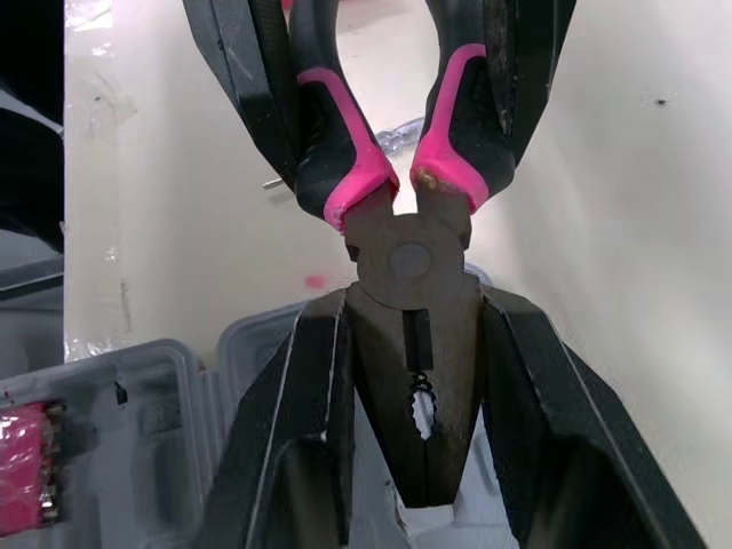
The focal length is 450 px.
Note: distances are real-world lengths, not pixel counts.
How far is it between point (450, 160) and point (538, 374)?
0.047m

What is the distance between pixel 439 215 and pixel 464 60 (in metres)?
0.035

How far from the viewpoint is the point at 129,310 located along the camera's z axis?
211mm

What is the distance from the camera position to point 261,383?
0.218 ft

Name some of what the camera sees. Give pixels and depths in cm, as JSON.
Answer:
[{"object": "pliers", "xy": [410, 263], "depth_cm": 8.6}]

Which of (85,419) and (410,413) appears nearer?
(410,413)

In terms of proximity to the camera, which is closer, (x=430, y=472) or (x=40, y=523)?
(x=430, y=472)

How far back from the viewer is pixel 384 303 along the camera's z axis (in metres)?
0.084

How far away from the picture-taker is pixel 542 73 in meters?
0.082

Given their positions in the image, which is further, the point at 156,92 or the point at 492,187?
the point at 156,92

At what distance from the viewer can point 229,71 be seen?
81 mm

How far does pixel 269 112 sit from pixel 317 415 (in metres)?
0.056

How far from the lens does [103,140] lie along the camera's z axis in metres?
0.245

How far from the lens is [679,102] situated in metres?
0.238

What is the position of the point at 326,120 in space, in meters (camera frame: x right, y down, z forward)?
(-0.008, -0.033, 0.095)

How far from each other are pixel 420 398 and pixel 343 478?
0.79 inches

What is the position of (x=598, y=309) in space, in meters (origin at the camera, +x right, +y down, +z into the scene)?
(0.106, 0.016, 0.200)

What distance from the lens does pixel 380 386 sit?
3.16 inches
